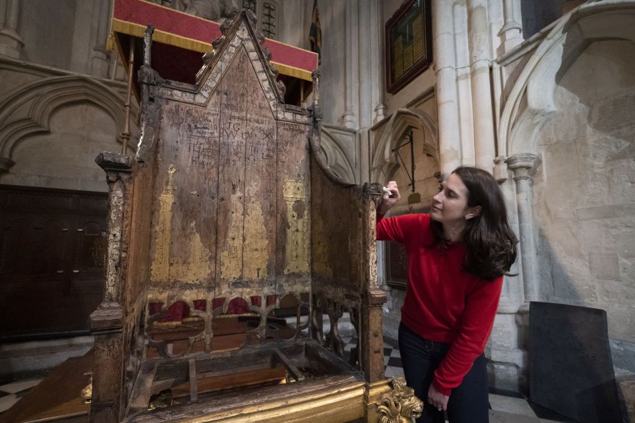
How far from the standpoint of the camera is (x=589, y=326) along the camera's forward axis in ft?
6.57

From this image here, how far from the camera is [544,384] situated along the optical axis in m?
2.14

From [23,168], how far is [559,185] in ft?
16.8

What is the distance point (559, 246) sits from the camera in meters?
2.39

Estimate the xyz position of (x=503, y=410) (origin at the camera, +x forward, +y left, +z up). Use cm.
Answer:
(205, -131, -140)

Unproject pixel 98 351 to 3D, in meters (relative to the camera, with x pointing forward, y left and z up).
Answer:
(0.82, 0.61, -0.39)

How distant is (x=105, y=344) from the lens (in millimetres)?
828

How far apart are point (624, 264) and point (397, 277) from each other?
217cm

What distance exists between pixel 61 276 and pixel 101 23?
144 inches

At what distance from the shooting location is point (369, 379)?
1.14 m

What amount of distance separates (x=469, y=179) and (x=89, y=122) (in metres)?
4.05

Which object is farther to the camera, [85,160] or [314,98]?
[85,160]

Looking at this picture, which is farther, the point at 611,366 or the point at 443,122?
the point at 443,122

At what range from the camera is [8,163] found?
116 inches

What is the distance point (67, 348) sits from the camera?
2.93 m

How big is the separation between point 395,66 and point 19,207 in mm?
4872

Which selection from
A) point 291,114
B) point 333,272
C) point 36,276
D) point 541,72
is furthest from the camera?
point 36,276

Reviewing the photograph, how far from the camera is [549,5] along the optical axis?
2852mm

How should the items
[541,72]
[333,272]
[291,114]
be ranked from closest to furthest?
[333,272] < [291,114] < [541,72]

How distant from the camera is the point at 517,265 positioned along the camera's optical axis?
8.21 feet

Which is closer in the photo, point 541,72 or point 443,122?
point 541,72

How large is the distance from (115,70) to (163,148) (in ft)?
9.57

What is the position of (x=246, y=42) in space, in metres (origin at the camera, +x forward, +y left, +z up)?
(1.72, 0.42, 1.00)
